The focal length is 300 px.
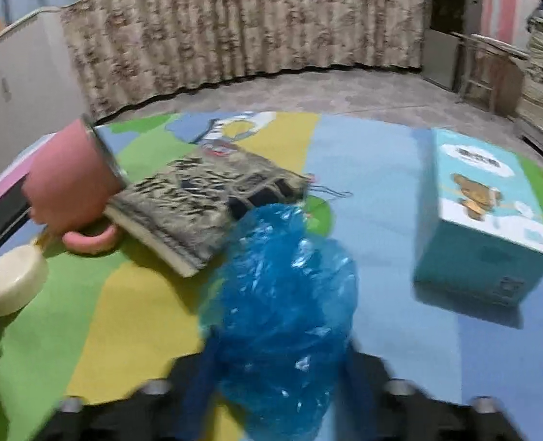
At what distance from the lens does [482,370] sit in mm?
102

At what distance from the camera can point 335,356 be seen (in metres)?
0.089

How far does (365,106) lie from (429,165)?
1635mm

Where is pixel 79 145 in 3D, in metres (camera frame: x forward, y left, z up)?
(0.163, 0.126, 0.052)

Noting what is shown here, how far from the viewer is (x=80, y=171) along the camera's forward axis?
16.5cm

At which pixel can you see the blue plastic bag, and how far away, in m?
[286, 303], 0.092 m

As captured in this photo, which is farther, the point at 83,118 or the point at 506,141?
the point at 506,141

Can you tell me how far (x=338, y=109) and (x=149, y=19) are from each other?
1.393m

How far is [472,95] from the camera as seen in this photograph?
184.6 cm

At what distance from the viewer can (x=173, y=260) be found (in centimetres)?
13.8

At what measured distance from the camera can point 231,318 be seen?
9.5 centimetres

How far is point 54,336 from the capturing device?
0.128 meters

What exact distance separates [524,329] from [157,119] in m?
0.398

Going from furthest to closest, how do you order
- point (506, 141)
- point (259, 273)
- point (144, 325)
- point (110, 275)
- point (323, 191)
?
point (506, 141) > point (323, 191) > point (110, 275) > point (144, 325) > point (259, 273)

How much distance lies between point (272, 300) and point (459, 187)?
0.371ft

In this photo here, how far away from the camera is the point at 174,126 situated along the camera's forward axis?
304 millimetres

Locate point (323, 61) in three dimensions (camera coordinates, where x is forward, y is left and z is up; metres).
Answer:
(2.189, -0.416, 1.325)

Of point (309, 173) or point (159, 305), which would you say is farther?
point (309, 173)
